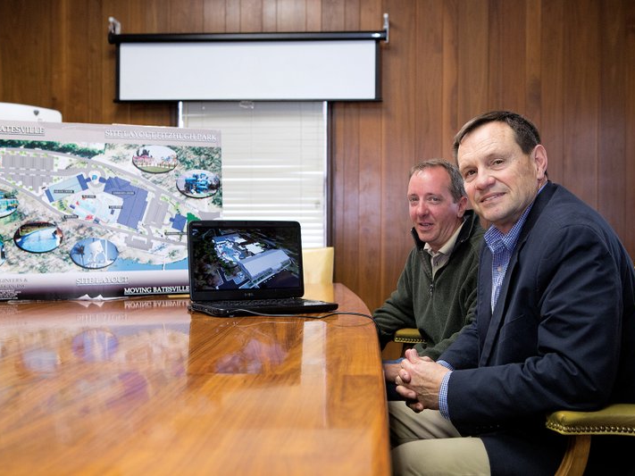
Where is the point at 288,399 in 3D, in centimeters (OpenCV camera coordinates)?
(-4, 21, 79)

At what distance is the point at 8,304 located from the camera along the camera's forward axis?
1.87 meters

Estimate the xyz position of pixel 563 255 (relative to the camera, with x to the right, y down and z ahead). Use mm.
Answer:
(490, 36, 1182)

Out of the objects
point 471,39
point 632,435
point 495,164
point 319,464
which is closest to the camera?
point 319,464

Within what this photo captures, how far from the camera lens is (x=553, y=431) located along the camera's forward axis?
1.23 meters

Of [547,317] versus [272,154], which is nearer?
[547,317]

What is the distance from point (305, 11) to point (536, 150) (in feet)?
9.91

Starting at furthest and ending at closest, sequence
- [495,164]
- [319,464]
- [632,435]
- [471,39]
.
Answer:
[471,39] → [495,164] → [632,435] → [319,464]

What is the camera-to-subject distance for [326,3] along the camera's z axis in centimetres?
412

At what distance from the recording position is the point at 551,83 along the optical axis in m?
4.03

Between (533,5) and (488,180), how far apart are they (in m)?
3.06

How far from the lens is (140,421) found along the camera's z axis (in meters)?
0.69

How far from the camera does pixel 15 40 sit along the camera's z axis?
14.2 ft

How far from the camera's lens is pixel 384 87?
162 inches

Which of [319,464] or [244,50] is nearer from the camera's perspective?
[319,464]

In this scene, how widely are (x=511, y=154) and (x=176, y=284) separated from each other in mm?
1158

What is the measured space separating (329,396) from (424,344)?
1.49 m

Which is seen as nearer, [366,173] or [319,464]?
[319,464]

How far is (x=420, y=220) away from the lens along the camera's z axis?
228 centimetres

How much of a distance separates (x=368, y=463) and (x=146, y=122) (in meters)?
4.02

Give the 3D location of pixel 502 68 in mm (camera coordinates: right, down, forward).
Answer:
(1260, -1156, 4050)

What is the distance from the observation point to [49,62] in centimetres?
432

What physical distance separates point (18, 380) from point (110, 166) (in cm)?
119
